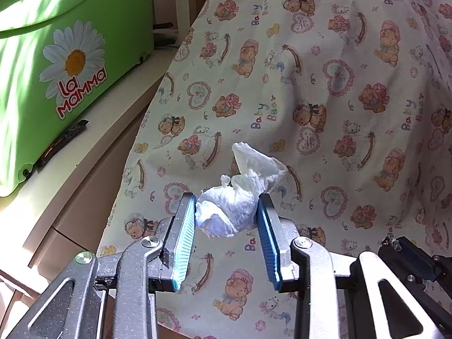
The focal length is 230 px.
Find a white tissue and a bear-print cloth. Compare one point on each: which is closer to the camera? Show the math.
White tissue: pixel (226, 210), depth ≈ 11.3 cm
Bear-print cloth: pixel (350, 61), depth ≈ 18.9 cm
Compare the depths: 11.3 < 18.9
Closer: white tissue
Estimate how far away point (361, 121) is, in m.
0.199
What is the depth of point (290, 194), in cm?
22.8
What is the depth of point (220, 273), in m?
0.181
